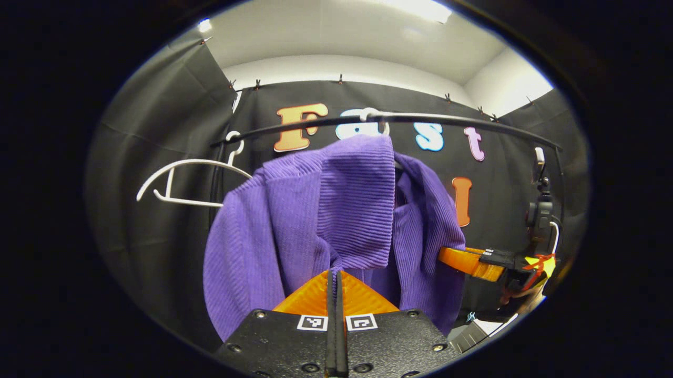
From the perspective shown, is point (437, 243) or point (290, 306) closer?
point (290, 306)

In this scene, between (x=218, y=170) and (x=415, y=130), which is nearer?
(x=218, y=170)

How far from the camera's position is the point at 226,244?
0.366 ft

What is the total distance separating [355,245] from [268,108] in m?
1.006

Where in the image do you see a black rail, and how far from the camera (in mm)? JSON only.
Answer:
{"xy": [447, 119], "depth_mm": 205}

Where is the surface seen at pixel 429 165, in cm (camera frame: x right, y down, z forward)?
(47.3, -15.1, 74.3)

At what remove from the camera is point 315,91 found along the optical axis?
0.843 meters

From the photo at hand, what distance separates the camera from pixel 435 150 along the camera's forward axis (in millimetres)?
753

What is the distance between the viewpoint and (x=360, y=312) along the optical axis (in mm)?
70

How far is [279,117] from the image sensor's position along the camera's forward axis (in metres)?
0.820

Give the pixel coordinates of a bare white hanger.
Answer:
(184,176)

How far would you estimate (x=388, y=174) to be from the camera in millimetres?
140

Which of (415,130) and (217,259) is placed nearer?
(217,259)

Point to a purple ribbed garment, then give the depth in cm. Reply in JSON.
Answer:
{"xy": [295, 220], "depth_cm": 13.5}

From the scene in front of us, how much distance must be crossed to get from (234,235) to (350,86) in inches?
42.92

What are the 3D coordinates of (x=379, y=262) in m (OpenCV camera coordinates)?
(0.040, 0.074, 0.139)

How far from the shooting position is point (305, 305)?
3.04 inches

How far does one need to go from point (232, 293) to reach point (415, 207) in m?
0.237

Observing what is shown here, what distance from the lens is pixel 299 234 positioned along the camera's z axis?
0.133 m

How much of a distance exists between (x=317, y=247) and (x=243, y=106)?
1114mm
